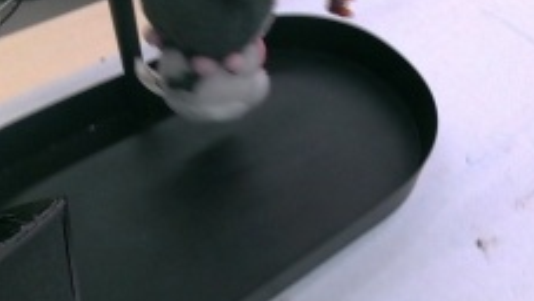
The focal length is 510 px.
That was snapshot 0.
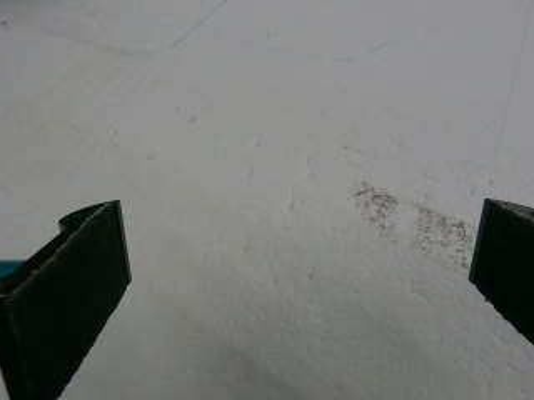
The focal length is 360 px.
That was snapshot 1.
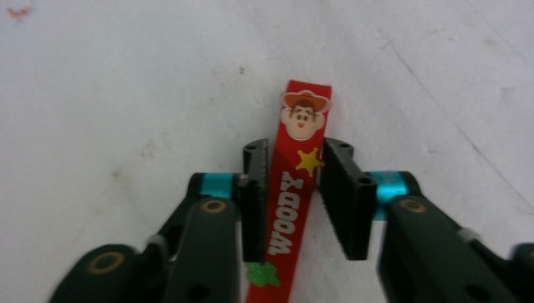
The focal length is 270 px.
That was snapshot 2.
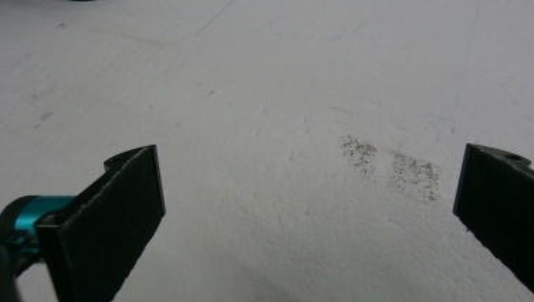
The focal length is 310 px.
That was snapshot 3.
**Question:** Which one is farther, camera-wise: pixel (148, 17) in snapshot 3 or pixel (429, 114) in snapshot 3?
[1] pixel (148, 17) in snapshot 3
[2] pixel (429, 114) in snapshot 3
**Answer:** [1]

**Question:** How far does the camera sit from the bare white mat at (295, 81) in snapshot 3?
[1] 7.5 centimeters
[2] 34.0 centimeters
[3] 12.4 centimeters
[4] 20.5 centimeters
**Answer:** [4]

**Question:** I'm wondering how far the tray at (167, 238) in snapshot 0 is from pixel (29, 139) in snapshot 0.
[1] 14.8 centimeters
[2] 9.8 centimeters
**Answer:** [2]

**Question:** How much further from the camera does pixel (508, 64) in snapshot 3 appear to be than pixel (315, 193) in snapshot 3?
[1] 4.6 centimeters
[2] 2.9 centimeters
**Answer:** [2]

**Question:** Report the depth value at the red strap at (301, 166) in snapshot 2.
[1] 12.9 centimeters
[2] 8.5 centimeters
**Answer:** [2]

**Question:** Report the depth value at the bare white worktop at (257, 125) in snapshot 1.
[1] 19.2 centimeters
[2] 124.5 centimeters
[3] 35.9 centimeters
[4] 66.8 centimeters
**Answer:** [1]

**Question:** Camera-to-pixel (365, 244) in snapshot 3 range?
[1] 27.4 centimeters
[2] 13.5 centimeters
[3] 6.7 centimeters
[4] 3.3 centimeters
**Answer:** [2]

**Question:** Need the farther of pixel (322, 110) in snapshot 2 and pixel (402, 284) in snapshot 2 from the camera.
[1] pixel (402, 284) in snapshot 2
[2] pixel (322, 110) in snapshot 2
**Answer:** [2]

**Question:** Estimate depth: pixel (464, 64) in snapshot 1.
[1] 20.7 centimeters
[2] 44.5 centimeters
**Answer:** [1]

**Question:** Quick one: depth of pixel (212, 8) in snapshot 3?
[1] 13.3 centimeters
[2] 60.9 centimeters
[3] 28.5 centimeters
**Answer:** [3]

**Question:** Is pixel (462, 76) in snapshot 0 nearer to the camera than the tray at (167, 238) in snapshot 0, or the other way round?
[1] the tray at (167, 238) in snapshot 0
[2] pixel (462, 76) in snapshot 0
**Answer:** [1]

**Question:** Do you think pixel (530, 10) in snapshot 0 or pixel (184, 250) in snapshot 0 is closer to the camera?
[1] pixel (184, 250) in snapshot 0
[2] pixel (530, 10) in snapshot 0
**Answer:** [1]

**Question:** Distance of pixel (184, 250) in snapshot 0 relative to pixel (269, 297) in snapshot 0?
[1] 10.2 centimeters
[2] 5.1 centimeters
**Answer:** [2]

